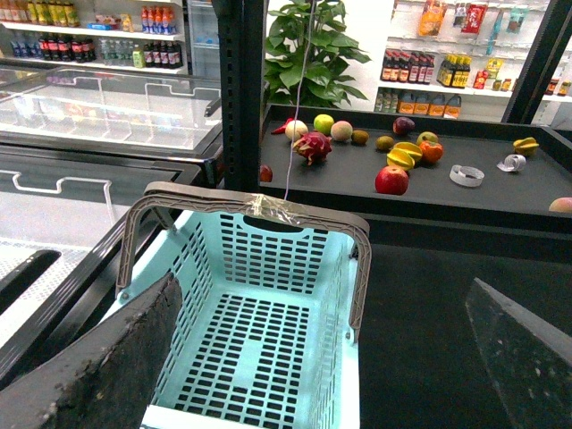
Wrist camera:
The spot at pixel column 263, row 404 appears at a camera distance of 51.7 cm.
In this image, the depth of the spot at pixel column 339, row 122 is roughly 139.5 cm.
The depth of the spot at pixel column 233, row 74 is 71.7 cm.
